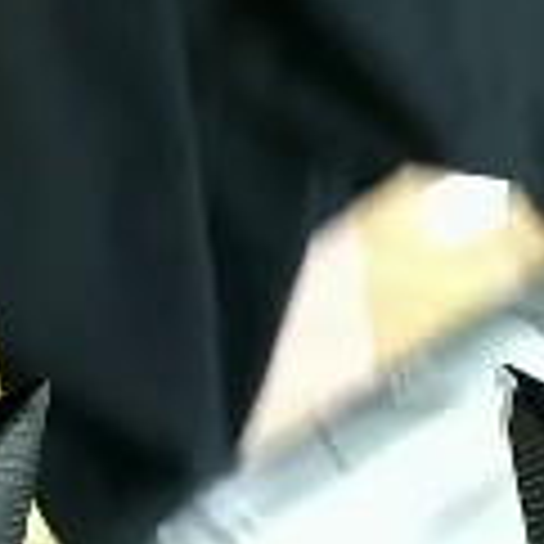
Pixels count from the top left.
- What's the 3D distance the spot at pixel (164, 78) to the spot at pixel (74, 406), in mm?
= 111
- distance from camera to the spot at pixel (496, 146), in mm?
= 462
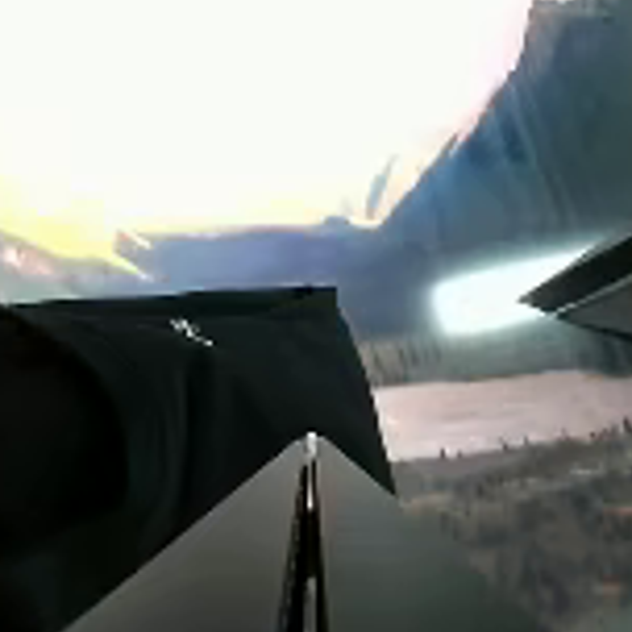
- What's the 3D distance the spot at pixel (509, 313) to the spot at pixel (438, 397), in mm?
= 101
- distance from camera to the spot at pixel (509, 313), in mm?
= 724
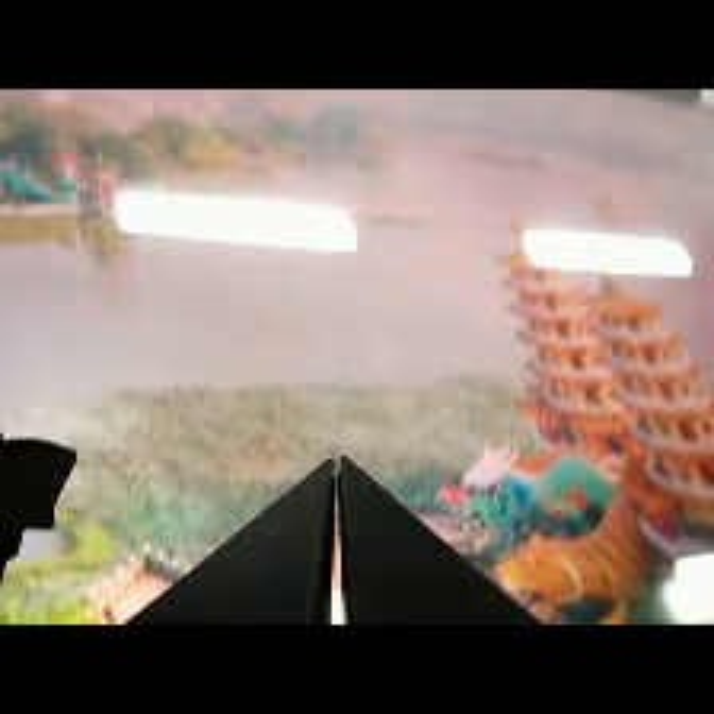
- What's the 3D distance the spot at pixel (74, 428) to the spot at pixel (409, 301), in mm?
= 295
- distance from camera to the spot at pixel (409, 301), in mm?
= 645
